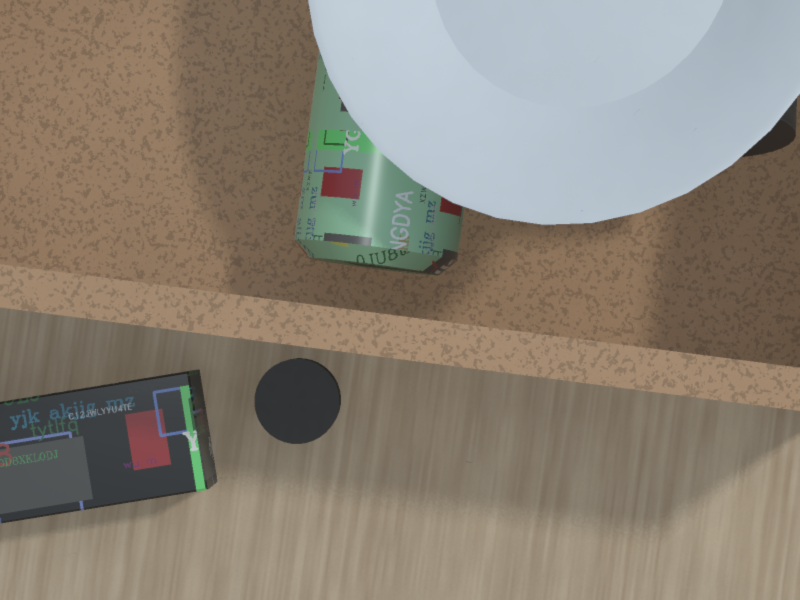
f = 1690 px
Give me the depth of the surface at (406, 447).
66.2 cm.
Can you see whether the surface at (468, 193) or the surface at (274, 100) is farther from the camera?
The surface at (274, 100) lies farther out.
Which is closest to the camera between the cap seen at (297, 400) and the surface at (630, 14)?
The surface at (630, 14) is closest.
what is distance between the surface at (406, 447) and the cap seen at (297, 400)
Roughly 5.0 cm.
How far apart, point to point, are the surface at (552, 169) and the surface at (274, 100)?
Best guess: 14.8 cm.
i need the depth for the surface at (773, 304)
Maybe 66.0 cm.
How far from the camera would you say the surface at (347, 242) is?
Looks like 60.1 cm.
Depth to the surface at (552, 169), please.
Its depth is about 55.8 cm.
